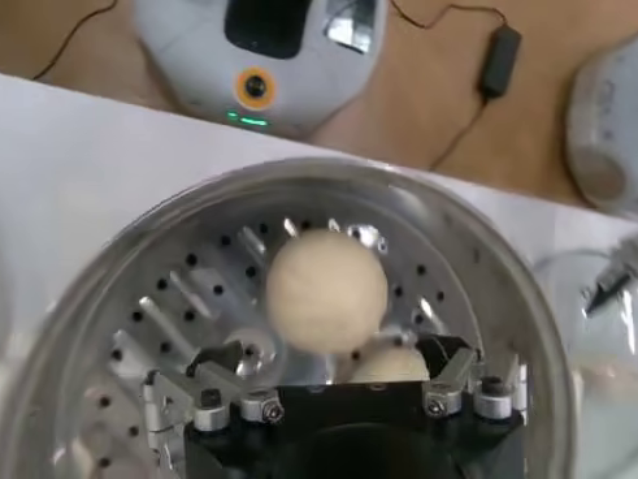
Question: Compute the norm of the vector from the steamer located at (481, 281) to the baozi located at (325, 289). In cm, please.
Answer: 11.3 cm

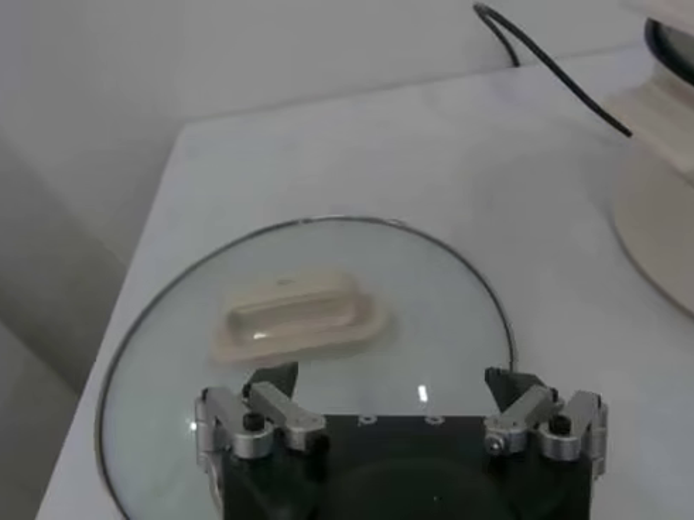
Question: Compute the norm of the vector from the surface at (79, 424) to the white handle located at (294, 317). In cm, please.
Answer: 15.8 cm

